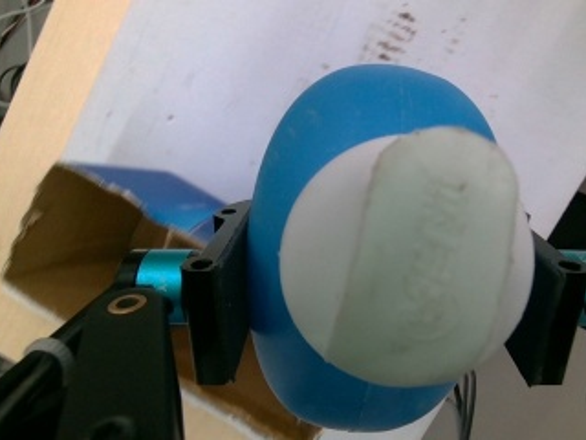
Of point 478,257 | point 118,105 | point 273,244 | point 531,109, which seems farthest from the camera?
point 118,105

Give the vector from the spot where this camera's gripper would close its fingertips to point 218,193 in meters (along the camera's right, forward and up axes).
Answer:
(-0.099, 0.325, 0.036)

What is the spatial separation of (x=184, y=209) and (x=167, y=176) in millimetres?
117

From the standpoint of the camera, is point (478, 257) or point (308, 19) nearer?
point (478, 257)

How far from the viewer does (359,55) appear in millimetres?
400

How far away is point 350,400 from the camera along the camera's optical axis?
82 mm

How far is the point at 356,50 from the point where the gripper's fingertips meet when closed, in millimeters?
342

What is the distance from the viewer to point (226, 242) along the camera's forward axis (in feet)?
0.280

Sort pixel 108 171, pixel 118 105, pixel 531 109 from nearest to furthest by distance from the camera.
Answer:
pixel 108 171
pixel 531 109
pixel 118 105

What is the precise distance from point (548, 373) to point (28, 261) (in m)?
0.351

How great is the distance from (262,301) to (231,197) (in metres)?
0.356

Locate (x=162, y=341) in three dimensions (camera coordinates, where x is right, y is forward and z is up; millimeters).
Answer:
(-20, 62, -18)

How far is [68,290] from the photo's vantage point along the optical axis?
332 mm

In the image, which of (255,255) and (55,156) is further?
(55,156)

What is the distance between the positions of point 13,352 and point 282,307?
574 millimetres

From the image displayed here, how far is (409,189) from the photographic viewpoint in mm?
55

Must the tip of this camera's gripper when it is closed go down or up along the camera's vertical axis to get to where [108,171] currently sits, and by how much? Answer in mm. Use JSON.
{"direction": "up", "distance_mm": 45}

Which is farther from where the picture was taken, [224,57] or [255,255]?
[224,57]

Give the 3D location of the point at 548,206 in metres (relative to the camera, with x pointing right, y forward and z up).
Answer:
(0.263, 0.384, 0.014)

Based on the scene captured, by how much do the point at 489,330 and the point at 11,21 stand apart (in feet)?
4.745

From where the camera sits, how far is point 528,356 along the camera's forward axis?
7.9 centimetres

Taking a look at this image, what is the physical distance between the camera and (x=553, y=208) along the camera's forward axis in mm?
383

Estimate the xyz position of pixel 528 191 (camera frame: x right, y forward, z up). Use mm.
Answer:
(242, 386, 29)

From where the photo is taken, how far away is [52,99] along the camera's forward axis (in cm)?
47.0

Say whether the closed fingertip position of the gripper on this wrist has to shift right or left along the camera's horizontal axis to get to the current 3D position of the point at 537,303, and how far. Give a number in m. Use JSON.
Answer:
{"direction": "right", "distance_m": 0.029}

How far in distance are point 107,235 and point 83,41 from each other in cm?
21.9

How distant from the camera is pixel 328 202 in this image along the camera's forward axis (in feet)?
0.204
